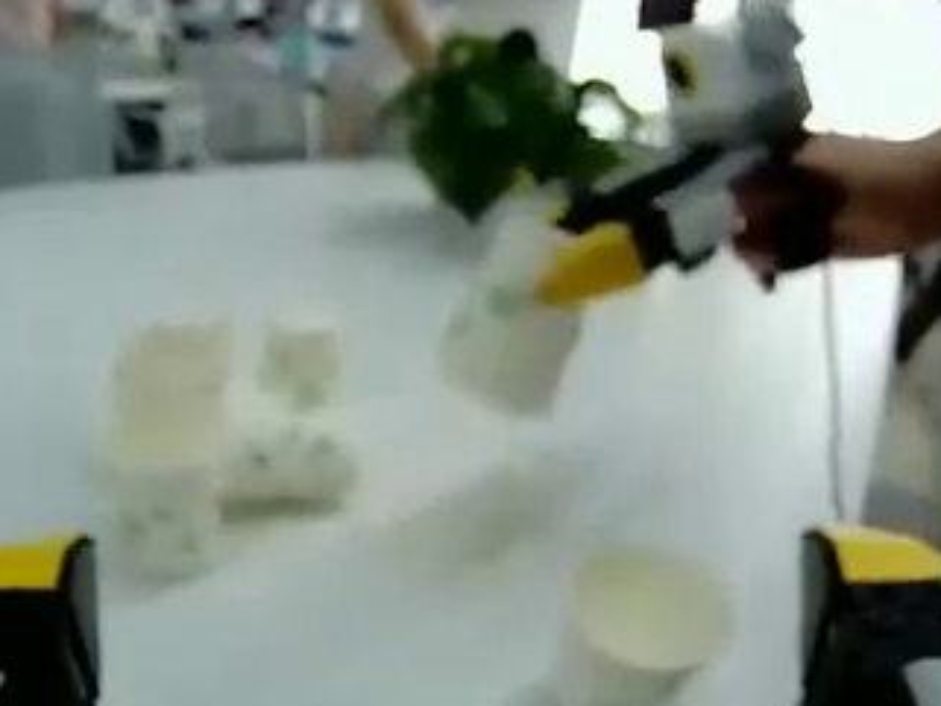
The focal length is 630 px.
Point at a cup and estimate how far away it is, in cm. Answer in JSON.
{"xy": [652, 616], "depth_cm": 21.3}
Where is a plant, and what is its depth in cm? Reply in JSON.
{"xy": [491, 112], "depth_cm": 76.7}
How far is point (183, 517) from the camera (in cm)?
26.9
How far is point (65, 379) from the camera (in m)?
0.43
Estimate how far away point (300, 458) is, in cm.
33.9
